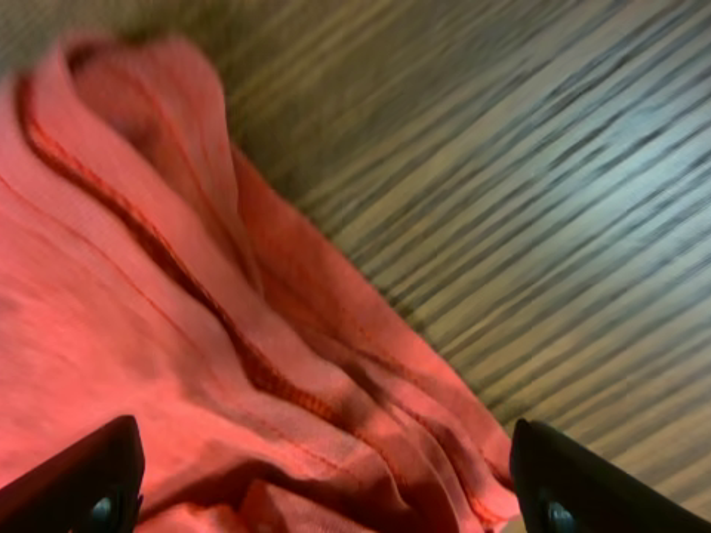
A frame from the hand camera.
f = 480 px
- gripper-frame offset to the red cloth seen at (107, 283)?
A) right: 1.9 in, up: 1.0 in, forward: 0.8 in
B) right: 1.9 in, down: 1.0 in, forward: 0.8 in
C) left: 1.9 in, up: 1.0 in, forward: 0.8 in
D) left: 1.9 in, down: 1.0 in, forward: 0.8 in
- C)
